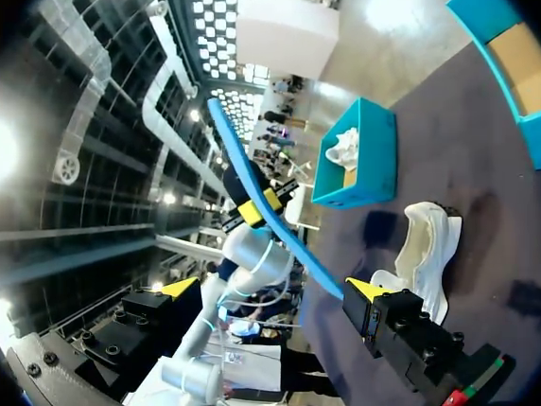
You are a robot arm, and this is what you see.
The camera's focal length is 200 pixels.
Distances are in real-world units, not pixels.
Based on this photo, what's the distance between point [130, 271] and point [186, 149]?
~4.88 metres
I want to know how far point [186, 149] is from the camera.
7.00 metres or so.
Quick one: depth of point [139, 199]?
Point [139, 199] sits about 5.40 metres away.
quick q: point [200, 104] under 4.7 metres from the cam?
nope
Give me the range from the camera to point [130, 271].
Close to 5.01 metres.
